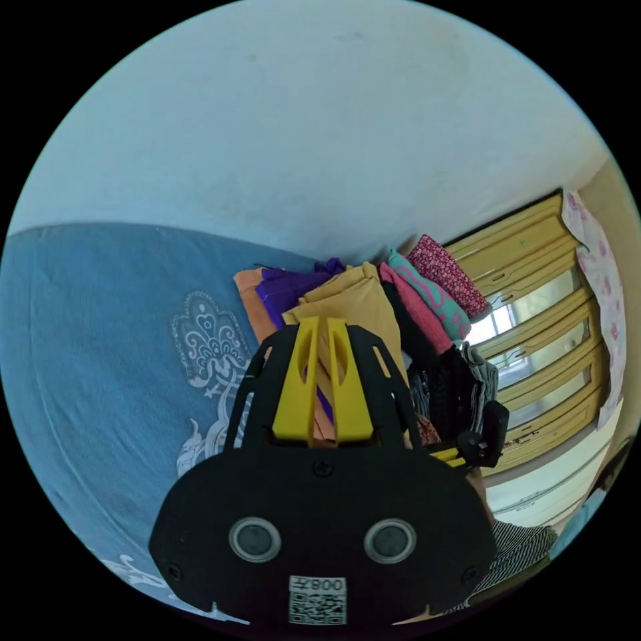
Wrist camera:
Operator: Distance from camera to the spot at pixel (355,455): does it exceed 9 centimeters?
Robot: No.
